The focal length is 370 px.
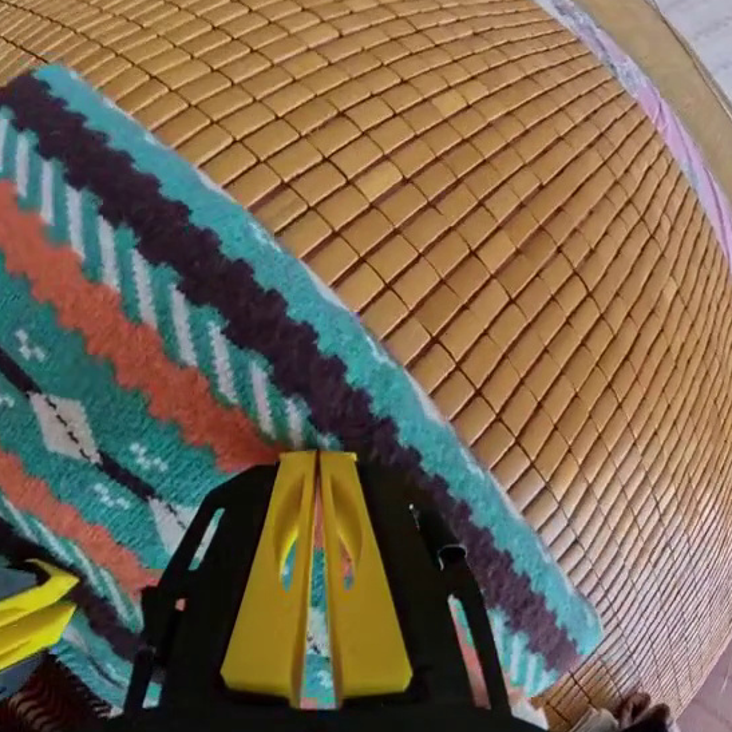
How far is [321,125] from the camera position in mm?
273

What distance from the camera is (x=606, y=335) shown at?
335mm

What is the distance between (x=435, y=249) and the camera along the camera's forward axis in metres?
0.289

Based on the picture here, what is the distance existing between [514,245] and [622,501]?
274mm

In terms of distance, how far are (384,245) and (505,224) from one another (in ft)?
0.398

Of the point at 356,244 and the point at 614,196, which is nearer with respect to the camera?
the point at 356,244

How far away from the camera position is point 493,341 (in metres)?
0.295

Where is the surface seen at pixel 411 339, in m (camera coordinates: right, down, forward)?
(0.032, -0.020, 0.271)

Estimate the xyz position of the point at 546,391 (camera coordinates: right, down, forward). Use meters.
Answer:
(0.155, 0.016, 0.304)

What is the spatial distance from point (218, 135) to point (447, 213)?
0.184 metres

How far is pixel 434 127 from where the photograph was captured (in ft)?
1.005

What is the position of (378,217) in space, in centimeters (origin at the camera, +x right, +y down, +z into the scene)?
(1.1, -11.2, 27.7)

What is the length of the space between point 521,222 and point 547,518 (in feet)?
0.851

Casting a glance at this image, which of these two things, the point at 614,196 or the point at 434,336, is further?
the point at 614,196

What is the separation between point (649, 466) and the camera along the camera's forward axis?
13.60 inches

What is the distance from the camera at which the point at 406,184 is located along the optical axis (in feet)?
0.951

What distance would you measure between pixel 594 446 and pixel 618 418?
0.046 metres

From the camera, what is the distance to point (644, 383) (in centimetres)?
34.8

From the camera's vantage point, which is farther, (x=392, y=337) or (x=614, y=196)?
(x=614, y=196)

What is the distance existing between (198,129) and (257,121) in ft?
0.145

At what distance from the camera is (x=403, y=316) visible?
0.271m
